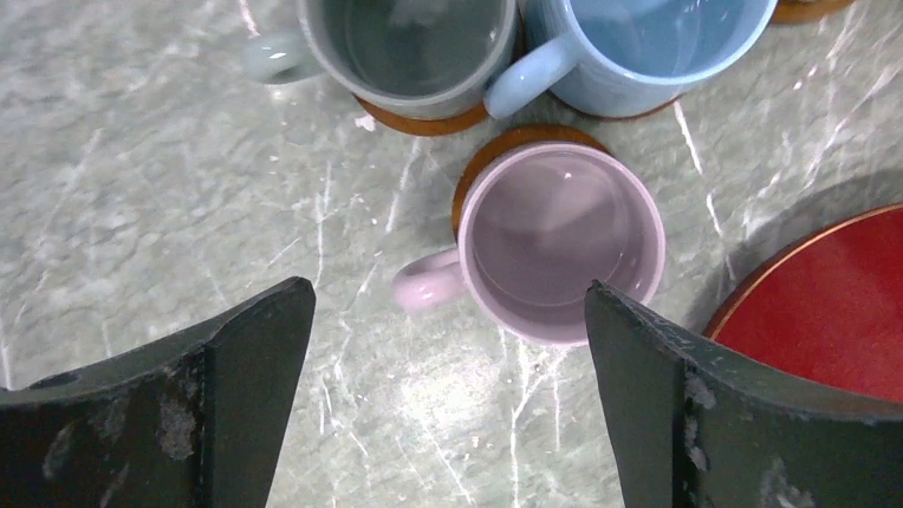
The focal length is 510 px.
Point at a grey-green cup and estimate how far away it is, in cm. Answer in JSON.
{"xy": [408, 11], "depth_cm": 29.7}
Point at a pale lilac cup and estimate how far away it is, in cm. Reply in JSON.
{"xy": [562, 229], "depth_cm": 30.7}
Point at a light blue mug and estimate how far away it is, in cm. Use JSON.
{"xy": [648, 11], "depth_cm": 28.6}
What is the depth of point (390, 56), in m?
0.30
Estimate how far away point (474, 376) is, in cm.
33.8
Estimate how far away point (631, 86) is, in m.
0.22
